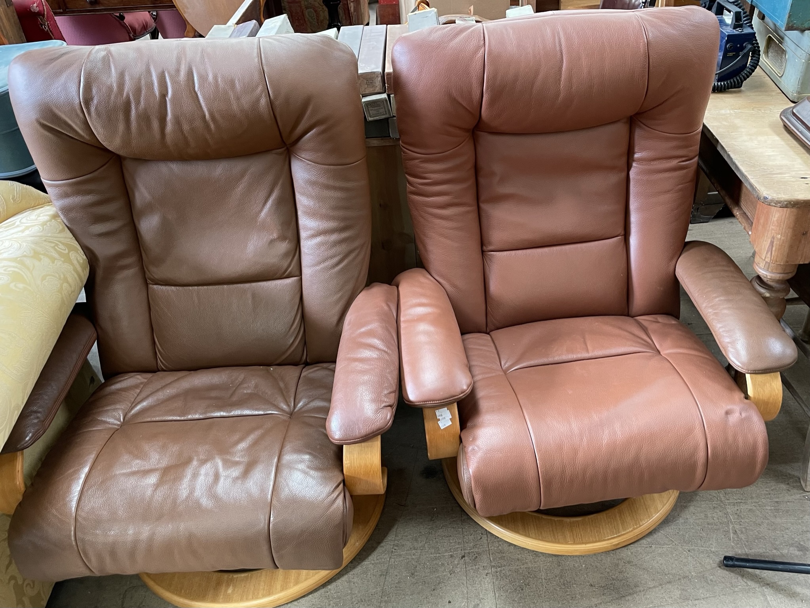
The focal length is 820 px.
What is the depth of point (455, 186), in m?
1.511
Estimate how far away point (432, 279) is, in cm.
156.2
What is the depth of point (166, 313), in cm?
155.5
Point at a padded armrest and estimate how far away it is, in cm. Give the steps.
Pixel: (365, 368)
Edge pixels: (354, 443), (380, 284)
Apparent size = √((380 - 354)² + (443 - 284)²) = 161 px
True size ≈ 26.4 cm
Depth = focal length · true size / apparent size = 820 · 26.4 / 161 = 134.5 cm
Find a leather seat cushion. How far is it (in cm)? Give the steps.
Pixel: (191, 478)
Edge pixels: (14, 516), (339, 448)
Apparent size = √((339 - 14)² + (516 - 448)²) = 332 px
True size ≈ 54.0 cm
Depth = focal length · true size / apparent size = 820 · 54.0 / 332 = 133.4 cm
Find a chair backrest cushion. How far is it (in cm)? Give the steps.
Pixel: (206, 193)
Edge pixels: (75, 47), (337, 348)
Apparent size = √((337 - 75)² + (348 - 47)²) = 399 px
True size ≈ 72.0 cm
Depth = focal length · true size / apparent size = 820 · 72.0 / 399 = 148.0 cm
